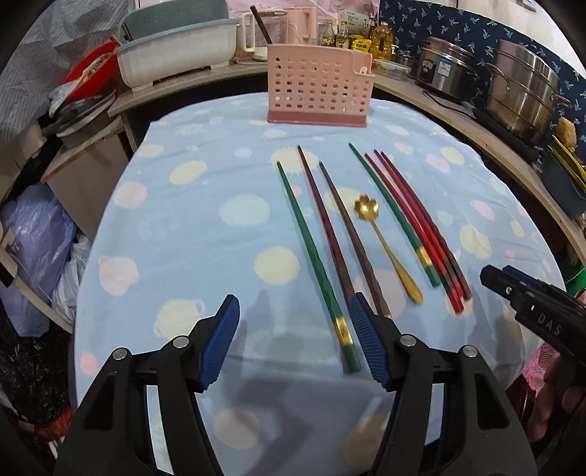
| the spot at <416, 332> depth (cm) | 14 |
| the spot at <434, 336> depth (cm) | 14 |
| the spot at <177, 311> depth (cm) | 15 |
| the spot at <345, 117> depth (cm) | 36 |
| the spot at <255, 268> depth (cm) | 18 |
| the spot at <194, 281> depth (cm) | 17 |
